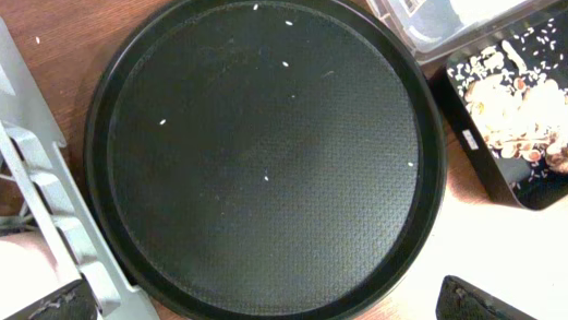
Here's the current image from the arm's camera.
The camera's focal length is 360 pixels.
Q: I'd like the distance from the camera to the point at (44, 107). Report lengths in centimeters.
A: ~33 centimeters
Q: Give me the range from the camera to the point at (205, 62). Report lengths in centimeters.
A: ~37 centimeters
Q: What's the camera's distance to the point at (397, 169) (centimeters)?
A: ~39 centimeters
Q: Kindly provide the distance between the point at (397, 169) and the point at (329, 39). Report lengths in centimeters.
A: ~16 centimeters
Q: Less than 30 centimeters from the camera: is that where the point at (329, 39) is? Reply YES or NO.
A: NO
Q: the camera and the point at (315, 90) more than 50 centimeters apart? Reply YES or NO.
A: NO
